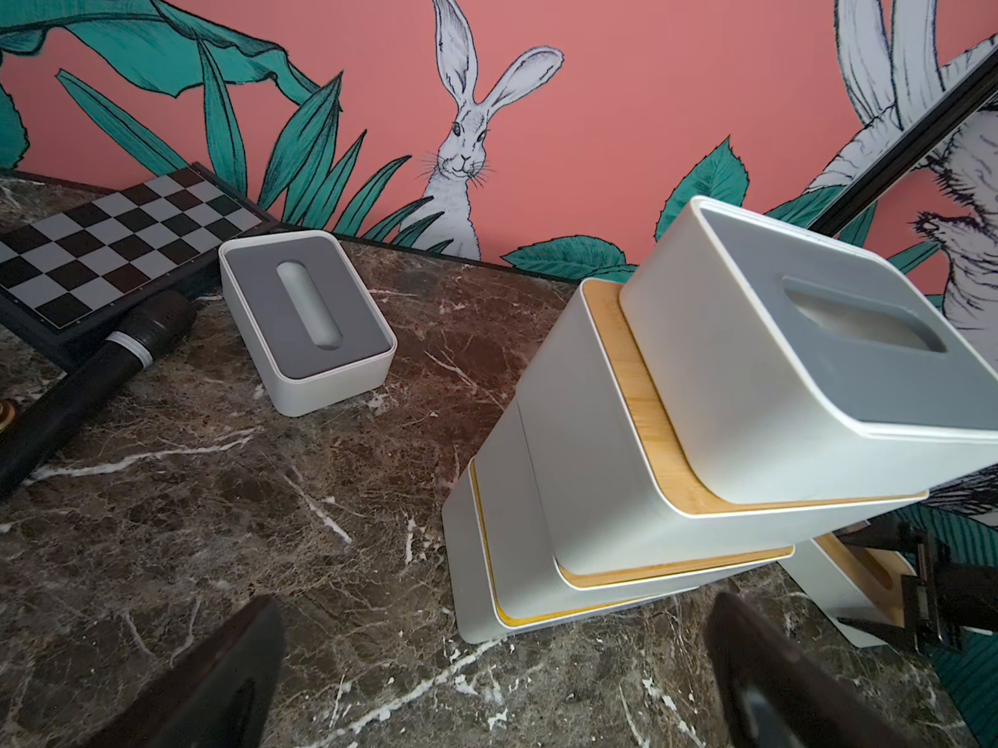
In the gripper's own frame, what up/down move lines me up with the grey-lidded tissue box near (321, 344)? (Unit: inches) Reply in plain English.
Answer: It's 3.4 inches down in the gripper's frame.
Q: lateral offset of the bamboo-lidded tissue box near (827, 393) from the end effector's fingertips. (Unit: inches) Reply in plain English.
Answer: Close to 4.4 inches to the right.
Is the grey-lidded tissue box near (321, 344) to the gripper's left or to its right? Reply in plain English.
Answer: Looks like left.
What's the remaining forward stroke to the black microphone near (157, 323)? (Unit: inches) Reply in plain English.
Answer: Something like 12.2 inches.
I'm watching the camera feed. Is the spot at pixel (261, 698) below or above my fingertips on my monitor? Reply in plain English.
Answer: The spot at pixel (261, 698) appears below the fingertips in the photo.
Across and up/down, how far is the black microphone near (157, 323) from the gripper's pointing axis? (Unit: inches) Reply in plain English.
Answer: Shift 11.9 inches to the left and 2.2 inches down.
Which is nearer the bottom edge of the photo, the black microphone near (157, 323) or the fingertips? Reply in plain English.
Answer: The fingertips are nearer the bottom of the photo than the black microphone near (157, 323).
